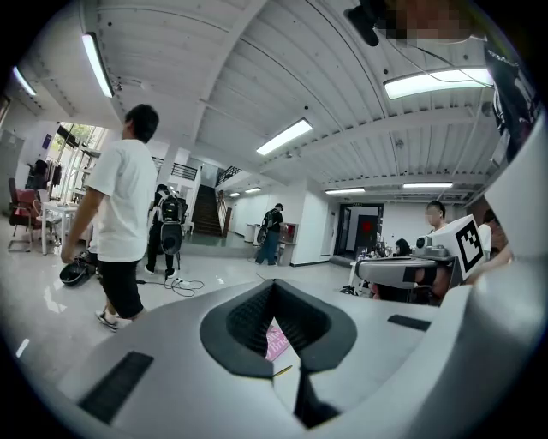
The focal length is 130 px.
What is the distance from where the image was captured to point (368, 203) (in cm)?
445.1

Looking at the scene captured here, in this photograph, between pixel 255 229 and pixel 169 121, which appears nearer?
pixel 169 121

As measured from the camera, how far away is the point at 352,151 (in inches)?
89.41

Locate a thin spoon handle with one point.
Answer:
(282, 371)

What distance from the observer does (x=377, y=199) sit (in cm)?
383.1

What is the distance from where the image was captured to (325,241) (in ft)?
15.702

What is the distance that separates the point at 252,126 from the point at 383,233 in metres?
5.408

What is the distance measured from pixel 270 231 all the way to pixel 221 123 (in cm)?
268.8

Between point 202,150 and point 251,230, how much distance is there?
3.231m

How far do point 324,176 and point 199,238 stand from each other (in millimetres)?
4341

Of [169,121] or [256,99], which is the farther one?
[169,121]

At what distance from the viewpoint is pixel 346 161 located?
105.38 inches

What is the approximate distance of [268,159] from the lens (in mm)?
3349

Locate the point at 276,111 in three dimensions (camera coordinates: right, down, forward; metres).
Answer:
(0.068, -1.698, 1.736)

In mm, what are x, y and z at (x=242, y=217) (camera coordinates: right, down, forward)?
(-1401, 2, 6085)

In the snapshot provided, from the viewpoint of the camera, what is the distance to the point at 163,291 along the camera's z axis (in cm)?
124.5

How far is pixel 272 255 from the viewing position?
11.132 feet

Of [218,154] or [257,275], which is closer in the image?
[257,275]
